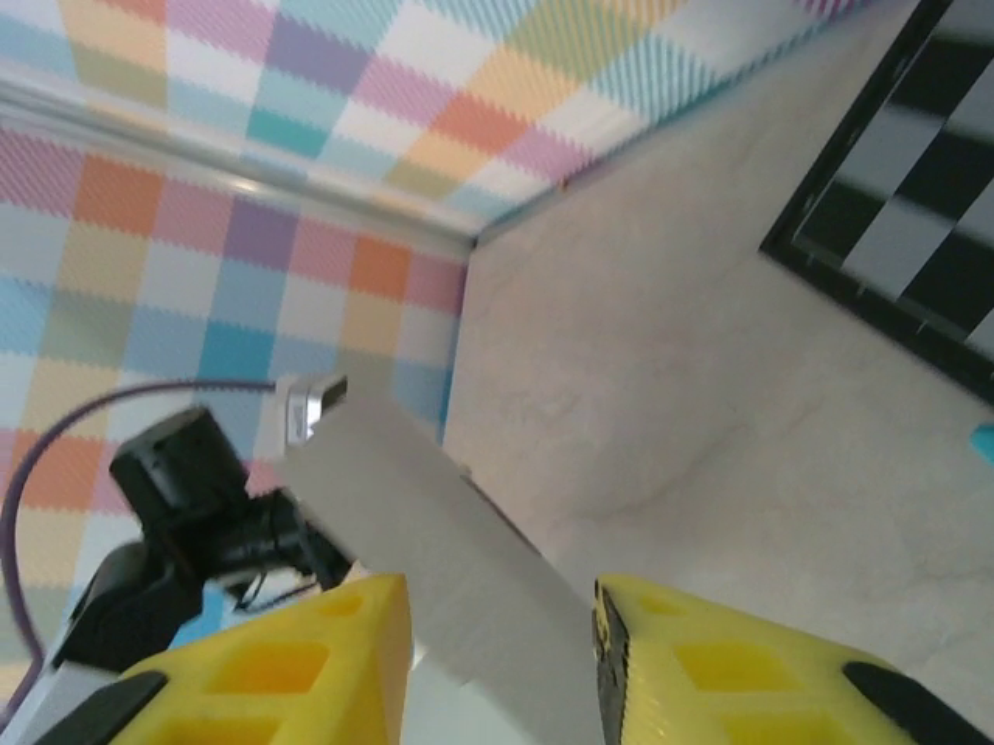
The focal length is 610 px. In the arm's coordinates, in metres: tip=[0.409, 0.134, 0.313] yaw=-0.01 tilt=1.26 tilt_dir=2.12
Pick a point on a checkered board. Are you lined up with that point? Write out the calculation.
Checkered board: at (886, 225)
Spot straight below the gripper: right of the image
Offset right in the image: about -0.022 m
Offset up in the image: about 0.203 m
Image right, in the arm's axes = (cos(yaw), sin(yaw)) = (cos(-0.01), sin(-0.01)) = (1.000, -0.010)
Image up, in the arm's axes = (-sin(yaw), cos(yaw)) = (0.010, 1.000)
Move = offset right * image right + offset up * image up = -0.022 * (1.000, -0.010) + 0.203 * (0.010, 1.000) = (-0.020, 0.203) m
New position = tip + move = (0.409, 0.134) + (-0.020, 0.203) = (0.389, 0.337) m
Distance to move = sqrt((-0.020)^2 + 0.203^2) = 0.204 m
Lined up (within 0.02 m)? 0.204 >= 0.02, so no
